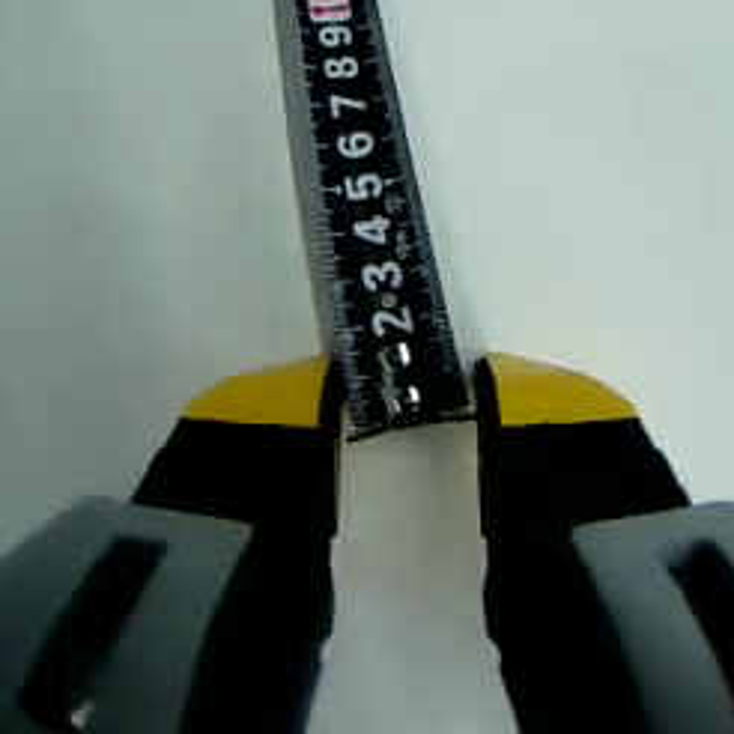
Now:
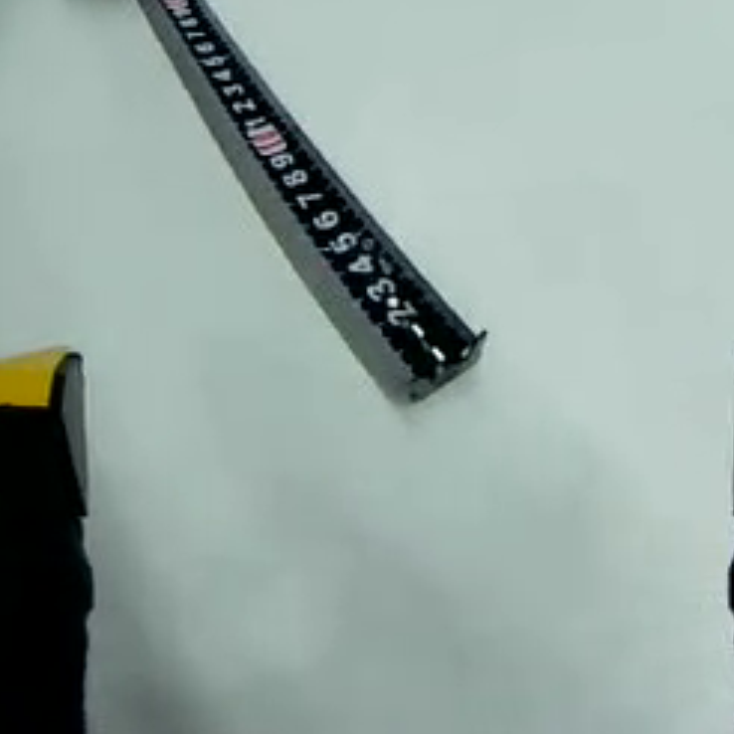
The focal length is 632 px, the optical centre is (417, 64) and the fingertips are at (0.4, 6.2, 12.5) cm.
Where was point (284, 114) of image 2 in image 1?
out of view
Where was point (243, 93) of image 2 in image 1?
out of view
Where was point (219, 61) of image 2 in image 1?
out of view
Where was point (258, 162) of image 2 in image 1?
[302, 27]
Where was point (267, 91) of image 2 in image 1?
out of view
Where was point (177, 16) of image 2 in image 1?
out of view
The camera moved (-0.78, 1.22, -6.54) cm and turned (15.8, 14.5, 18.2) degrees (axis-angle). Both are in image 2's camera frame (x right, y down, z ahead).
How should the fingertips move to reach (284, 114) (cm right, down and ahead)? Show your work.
Match in image 1: out of view, so can't triangulate
Estimated depth ≈ 22.5 cm
Right of the camera = (x - centre x) * depth / focal length = (284 - 417) * 22.5 / 632 = -4.7 cm
Down from the camera = (y - centre y) * depth / focal length = (114 - 64) * 22.5 / 632 = 1.8 cm
Offset = (right, down, depth) - fingertips = (-4.7, 1.8, 22.5) - (0.4, 6.2, 12.5) = (-5.1, -4.4, 10.0) cm
Between the fingers? no
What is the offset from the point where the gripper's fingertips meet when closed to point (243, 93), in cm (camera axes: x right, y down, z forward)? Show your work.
Match in image 1: out of view, so can't triangulate
Estimated depth ≈ 23.2 cm
Right of the camera ≈ -6.6 cm
Down from the camera ≈ 1.1 cm
Offset = (right, down, depth) - fingertips = (-6.6, 1.1, 23.2) - (0.4, 6.2, 12.5) = (-7.0, -5.1, 10.7) cm
Between the fingers? no
